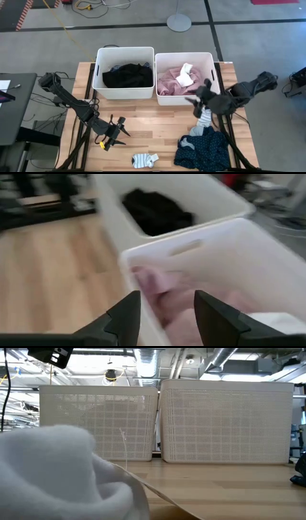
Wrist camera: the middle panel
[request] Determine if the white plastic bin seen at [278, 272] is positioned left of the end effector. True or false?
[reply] False
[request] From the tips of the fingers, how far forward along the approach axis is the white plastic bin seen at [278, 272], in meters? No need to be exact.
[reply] 0.23
